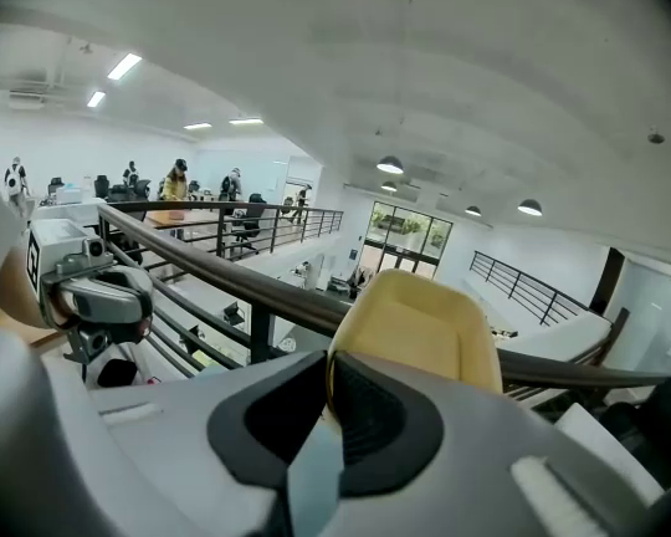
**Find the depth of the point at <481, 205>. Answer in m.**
5.87 m

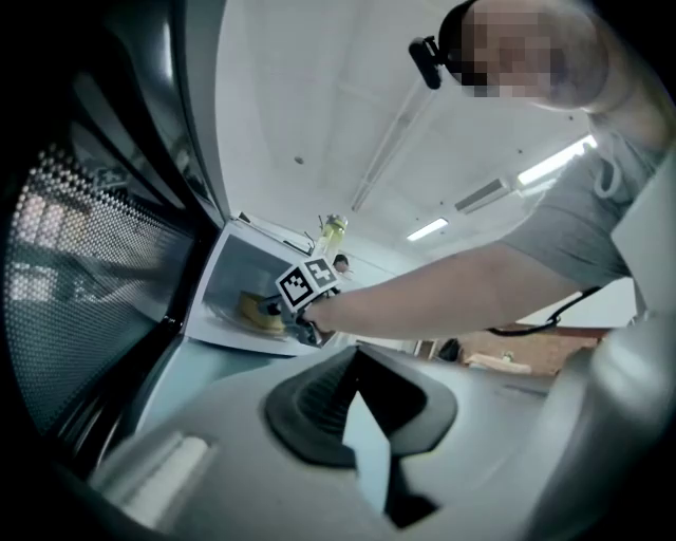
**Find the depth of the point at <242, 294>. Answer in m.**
0.44 m

